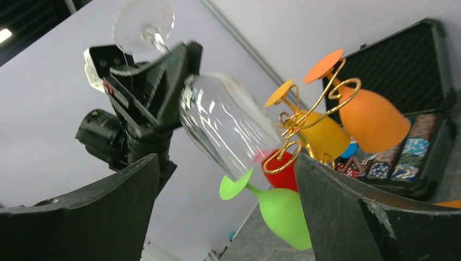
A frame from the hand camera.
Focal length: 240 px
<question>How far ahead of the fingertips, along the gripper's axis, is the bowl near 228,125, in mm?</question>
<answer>38</answer>
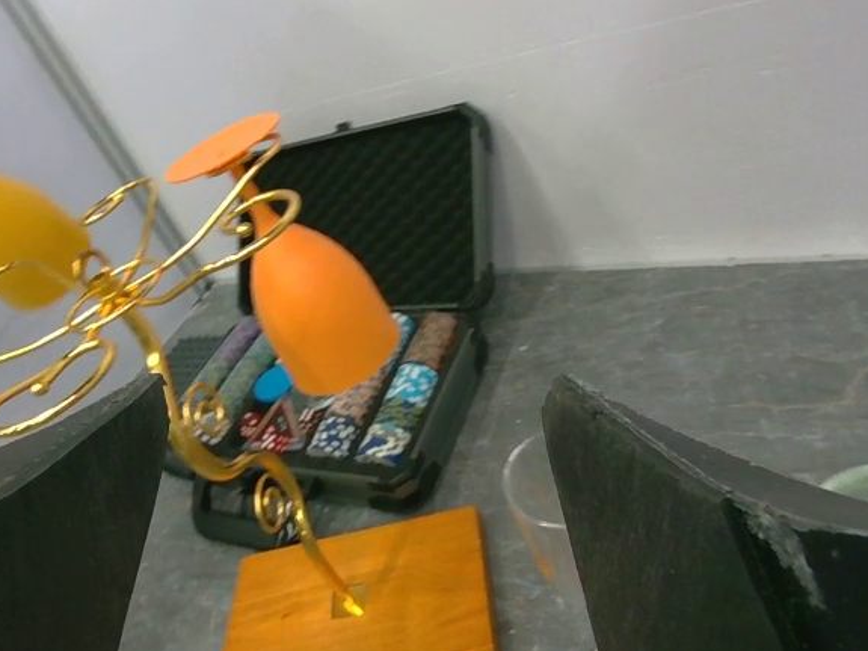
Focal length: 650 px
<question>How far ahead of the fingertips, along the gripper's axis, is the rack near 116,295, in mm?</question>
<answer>136</answer>
